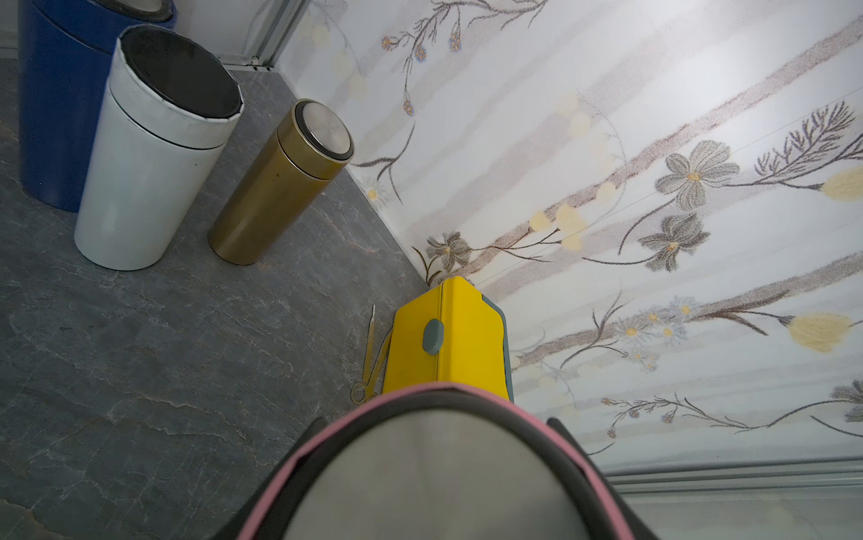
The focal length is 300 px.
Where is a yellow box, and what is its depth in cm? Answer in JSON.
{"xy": [469, 358], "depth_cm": 41.2}
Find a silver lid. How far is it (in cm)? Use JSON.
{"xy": [328, 130], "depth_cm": 26.9}
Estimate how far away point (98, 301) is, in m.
0.27
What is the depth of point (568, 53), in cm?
44.0
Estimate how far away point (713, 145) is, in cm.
43.8
